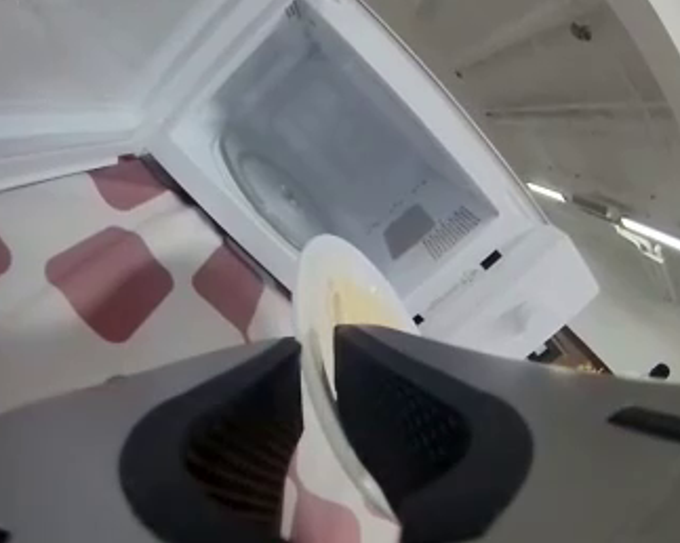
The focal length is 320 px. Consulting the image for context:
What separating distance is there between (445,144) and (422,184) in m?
0.240

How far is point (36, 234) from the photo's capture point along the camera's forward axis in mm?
141

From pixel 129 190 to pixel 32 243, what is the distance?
105 millimetres

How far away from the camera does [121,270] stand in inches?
7.31

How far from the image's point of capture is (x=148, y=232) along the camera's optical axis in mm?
222

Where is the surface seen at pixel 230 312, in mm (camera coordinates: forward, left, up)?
(258, 88, -36)

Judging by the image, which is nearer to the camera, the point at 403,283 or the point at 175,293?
the point at 175,293

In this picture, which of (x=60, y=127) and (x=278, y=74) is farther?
(x=278, y=74)

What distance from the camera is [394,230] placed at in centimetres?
45.3

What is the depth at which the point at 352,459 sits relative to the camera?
113 mm

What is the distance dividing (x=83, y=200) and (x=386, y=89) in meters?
0.250

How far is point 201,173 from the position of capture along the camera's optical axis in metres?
0.256

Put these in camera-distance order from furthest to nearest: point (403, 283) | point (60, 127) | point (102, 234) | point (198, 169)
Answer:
point (403, 283) > point (198, 169) > point (102, 234) > point (60, 127)

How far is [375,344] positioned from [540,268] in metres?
0.247

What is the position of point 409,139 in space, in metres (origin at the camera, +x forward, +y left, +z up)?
(0.477, -0.115, 0.206)

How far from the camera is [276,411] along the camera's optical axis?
98mm

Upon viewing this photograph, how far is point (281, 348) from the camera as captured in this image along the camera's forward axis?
10.4 cm

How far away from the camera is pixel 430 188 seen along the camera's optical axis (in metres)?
0.452

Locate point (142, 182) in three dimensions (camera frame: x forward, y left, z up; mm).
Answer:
(243, 175, 72)

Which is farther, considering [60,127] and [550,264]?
[550,264]

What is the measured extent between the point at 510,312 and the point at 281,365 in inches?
10.49

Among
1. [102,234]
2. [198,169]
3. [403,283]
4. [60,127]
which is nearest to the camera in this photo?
[60,127]

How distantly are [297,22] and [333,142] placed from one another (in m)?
0.232
